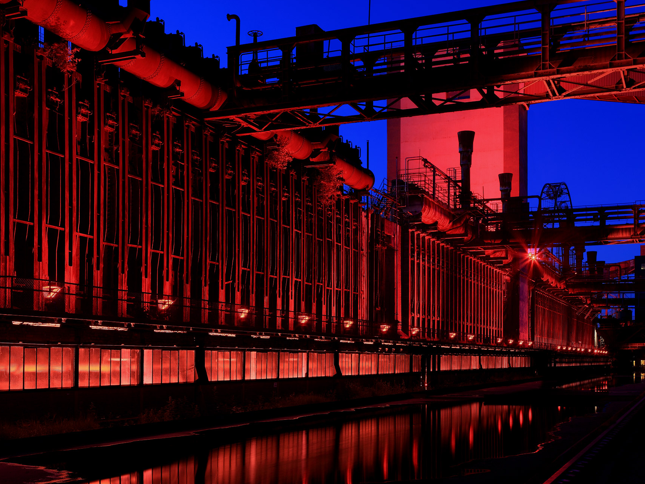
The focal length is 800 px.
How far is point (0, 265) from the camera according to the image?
847 inches

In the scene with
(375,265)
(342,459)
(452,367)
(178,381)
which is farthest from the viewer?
(452,367)

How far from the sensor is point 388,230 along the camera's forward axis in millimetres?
49543

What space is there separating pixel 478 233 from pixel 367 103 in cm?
2970

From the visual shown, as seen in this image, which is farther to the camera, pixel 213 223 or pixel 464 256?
pixel 464 256

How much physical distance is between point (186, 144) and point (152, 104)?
236cm

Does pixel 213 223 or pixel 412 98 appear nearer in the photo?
pixel 412 98

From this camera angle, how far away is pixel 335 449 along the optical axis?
62.1 feet

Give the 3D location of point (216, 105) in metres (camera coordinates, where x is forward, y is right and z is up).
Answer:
(28.66, -3.72, 4.80)

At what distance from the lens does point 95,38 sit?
22.9m

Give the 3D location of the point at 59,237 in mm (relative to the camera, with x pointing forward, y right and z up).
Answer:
(23878, -7677, 121)

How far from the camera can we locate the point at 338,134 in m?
38.7

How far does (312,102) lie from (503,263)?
168 ft

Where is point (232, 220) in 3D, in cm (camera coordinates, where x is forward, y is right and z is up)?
(3300, -367, 86)

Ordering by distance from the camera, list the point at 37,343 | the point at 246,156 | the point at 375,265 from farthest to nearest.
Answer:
the point at 375,265 > the point at 246,156 > the point at 37,343

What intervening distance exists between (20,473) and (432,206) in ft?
117

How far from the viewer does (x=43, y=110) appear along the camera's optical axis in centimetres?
2344

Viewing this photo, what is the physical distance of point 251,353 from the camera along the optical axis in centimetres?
3318

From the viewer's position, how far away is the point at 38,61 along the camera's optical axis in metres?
23.3

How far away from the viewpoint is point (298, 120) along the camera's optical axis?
29406 millimetres

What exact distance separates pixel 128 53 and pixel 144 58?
972 millimetres

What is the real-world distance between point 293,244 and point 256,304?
15.4 ft

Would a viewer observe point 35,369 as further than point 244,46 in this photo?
No
